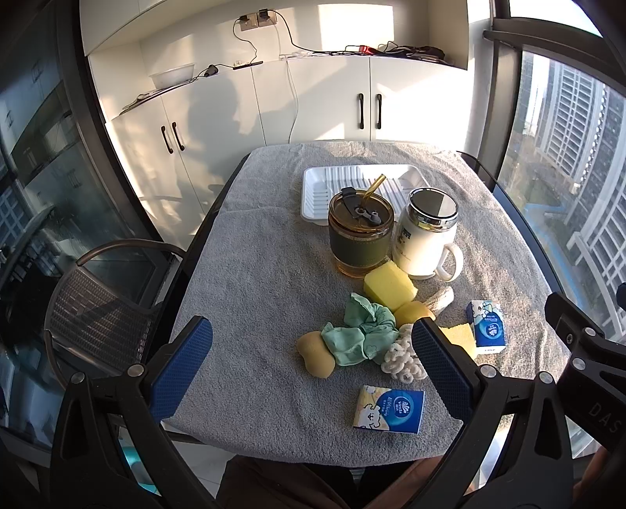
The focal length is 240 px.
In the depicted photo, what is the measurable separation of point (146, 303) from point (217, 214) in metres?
1.03

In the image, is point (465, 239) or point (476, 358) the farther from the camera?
point (465, 239)

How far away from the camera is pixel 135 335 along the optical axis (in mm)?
580

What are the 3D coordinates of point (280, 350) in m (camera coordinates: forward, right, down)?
(0.292, -0.040, 0.127)

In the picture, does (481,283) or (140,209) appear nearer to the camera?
(481,283)

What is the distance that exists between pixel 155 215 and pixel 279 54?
1.02 m

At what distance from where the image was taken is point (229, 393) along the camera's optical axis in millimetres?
254

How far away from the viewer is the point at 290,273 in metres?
0.38

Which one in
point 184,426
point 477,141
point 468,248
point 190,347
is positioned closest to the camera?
point 190,347

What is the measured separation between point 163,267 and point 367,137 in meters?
1.31

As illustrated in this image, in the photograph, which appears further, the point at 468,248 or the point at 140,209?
the point at 140,209

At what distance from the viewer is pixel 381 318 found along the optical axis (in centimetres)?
26.8

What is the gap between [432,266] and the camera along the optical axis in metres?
0.32

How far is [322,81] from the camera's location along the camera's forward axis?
628mm

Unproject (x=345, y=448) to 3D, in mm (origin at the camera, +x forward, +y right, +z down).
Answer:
(200, 38, 219)

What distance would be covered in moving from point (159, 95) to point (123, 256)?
922mm

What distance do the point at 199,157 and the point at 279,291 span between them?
0.77m

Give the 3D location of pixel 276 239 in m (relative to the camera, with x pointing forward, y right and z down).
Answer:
(0.429, -0.063, -0.022)

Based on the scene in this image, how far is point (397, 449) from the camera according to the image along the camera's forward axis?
18.9 centimetres

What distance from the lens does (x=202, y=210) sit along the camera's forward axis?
41.65 inches

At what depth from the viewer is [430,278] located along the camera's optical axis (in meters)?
0.34

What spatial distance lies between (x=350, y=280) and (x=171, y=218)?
3.644 feet

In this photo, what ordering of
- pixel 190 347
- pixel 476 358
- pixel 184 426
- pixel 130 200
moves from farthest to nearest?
pixel 130 200 > pixel 476 358 > pixel 184 426 > pixel 190 347
